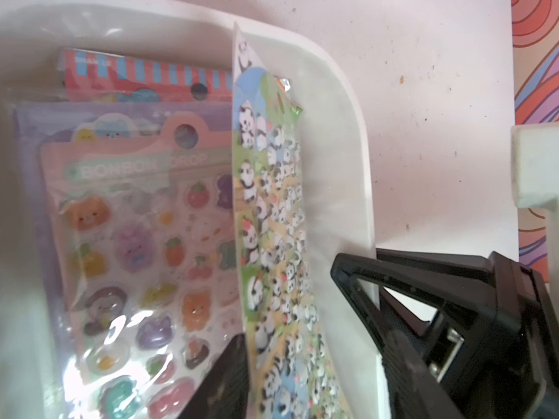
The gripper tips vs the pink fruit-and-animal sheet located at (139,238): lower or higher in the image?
Lower.

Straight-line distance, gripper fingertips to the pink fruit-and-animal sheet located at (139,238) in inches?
3 in.

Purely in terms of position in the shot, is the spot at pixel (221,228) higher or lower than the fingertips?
Higher.

